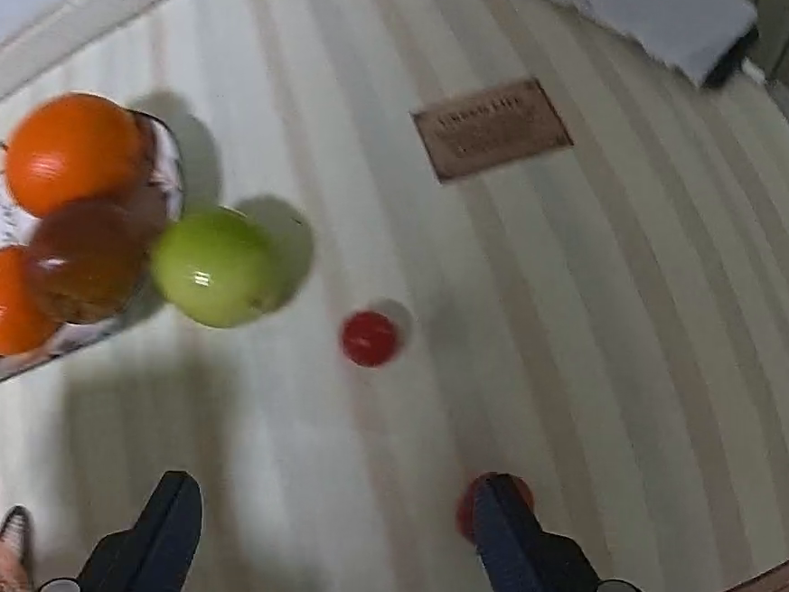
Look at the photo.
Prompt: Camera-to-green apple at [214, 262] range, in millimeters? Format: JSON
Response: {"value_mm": 237}

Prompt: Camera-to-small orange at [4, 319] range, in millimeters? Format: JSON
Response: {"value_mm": 265}

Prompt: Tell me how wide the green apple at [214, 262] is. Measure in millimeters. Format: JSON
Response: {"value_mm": 55}

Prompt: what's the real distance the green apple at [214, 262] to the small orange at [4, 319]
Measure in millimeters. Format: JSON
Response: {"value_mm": 131}

